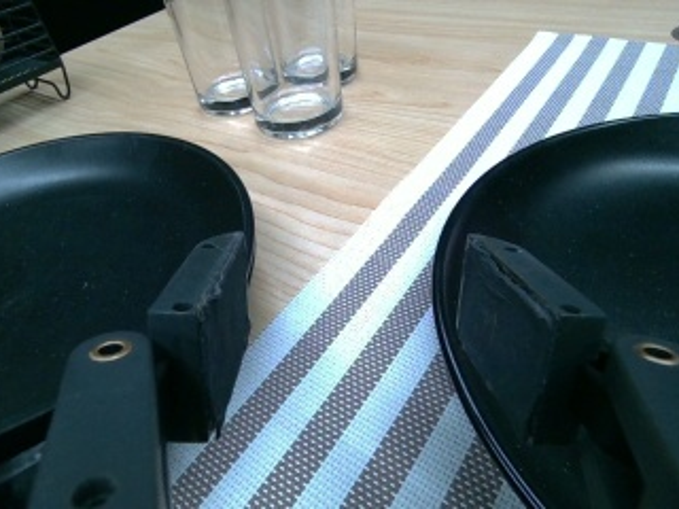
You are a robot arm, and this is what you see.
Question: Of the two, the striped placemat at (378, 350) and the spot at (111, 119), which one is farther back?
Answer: spot at (111, 119)

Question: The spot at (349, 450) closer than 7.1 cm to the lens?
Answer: No.

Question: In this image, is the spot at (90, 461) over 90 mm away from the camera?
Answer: No.

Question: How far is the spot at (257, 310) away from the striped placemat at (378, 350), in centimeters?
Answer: 5.2

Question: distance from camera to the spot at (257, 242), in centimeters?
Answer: 21.5

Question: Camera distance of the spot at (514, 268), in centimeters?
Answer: 8.6

